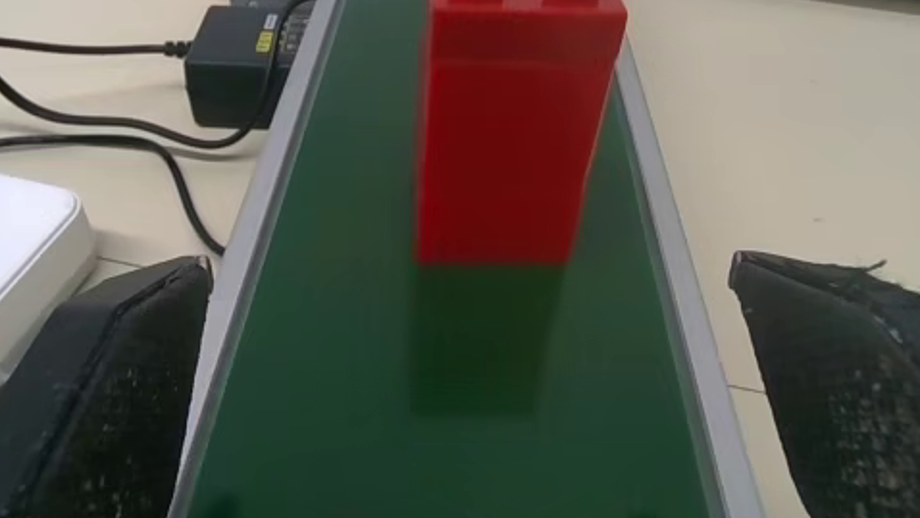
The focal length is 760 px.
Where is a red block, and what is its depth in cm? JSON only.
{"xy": [522, 39], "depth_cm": 12.4}
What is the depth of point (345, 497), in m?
0.118
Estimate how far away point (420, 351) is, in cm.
14.0
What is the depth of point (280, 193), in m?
0.170
